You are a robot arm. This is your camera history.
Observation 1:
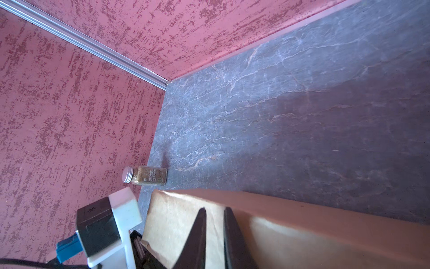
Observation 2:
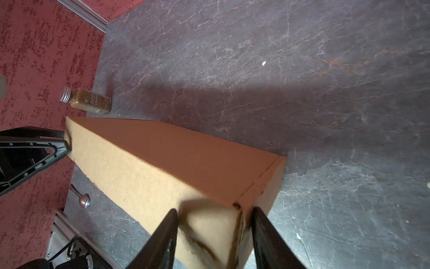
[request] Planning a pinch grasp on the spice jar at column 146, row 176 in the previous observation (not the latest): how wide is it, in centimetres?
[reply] About 5.1 cm.
